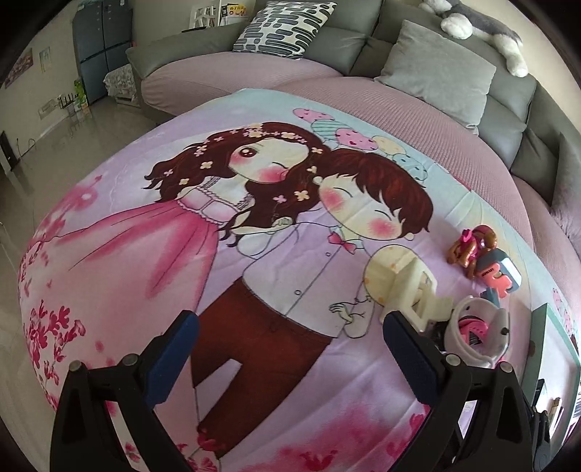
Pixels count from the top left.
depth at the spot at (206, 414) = 11 cm.
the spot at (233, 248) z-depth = 17 cm.
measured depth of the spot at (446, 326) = 13 cm.
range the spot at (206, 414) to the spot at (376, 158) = 32 cm.
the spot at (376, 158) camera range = 26 cm.
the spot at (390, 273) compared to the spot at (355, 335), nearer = The spot at (355, 335).
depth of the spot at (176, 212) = 18 cm.
